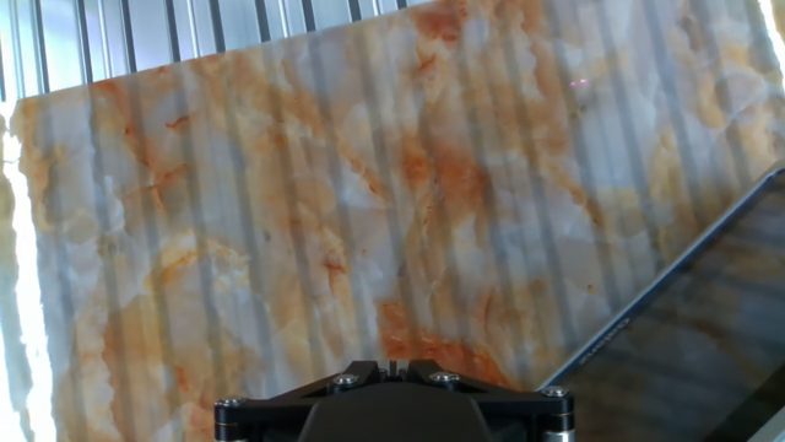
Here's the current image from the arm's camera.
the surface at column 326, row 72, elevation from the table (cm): 0.0
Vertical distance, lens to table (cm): 44.9
